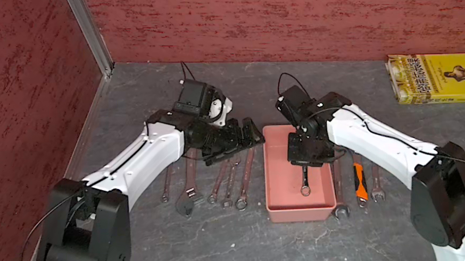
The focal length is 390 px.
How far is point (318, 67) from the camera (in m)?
1.23
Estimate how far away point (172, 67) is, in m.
1.24
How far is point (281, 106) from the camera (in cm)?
77.6
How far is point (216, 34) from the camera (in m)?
1.18
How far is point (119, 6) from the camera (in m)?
1.10
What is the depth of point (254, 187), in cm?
96.5
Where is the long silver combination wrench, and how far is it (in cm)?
(341, 207), 92.8 cm
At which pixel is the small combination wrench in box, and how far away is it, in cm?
(165, 198), 94.3 cm
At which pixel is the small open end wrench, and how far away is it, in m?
(227, 202), 0.935 m
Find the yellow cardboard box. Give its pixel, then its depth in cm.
(455, 77), 116.7 cm
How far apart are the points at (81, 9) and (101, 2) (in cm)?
5.7
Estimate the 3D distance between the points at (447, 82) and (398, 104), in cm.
16.5
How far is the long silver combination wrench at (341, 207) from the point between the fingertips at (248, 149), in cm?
26.7
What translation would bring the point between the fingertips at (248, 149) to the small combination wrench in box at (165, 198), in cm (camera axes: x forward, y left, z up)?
5.2, 20.7, -12.8
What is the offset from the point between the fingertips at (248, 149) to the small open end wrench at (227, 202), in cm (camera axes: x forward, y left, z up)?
4.3, 5.5, -13.5
